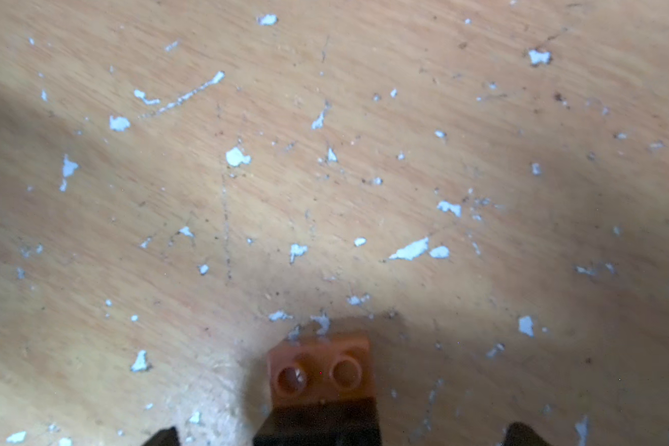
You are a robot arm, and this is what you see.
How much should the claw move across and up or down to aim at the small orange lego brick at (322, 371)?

Left: 0.4 cm and up: 0.9 cm

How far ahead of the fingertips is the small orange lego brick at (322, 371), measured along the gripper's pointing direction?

Around 1.7 cm

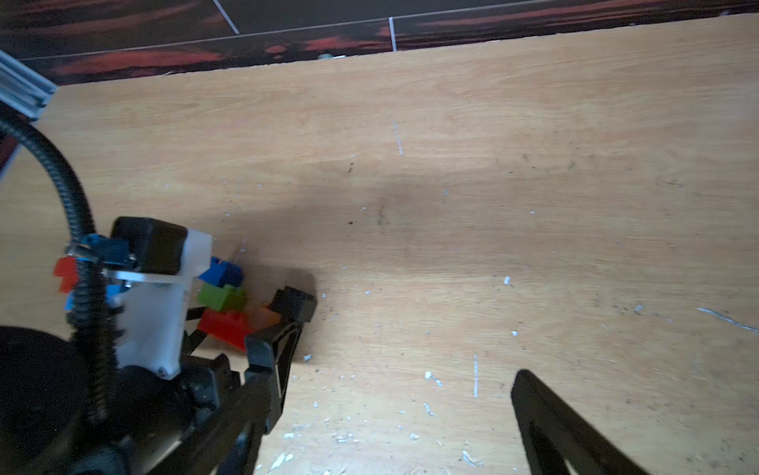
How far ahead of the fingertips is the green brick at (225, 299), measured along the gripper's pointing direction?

Around 14.7 cm

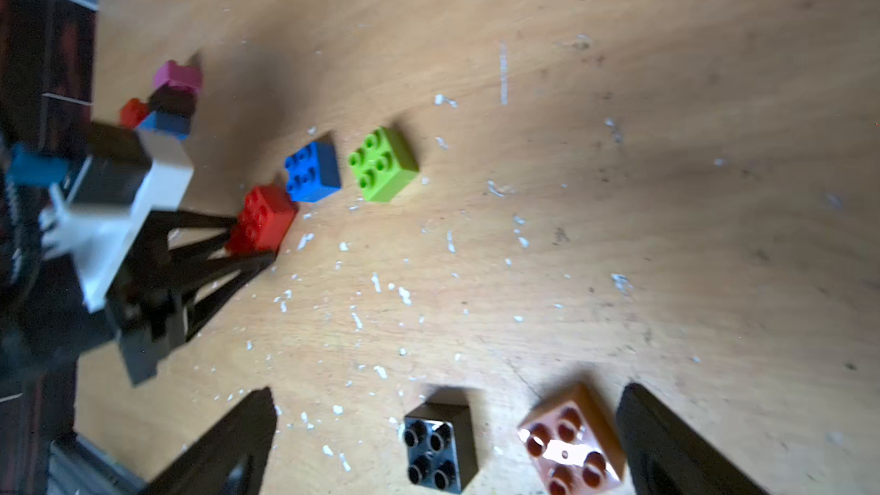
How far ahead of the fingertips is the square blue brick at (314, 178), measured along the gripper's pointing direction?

Around 16.5 cm

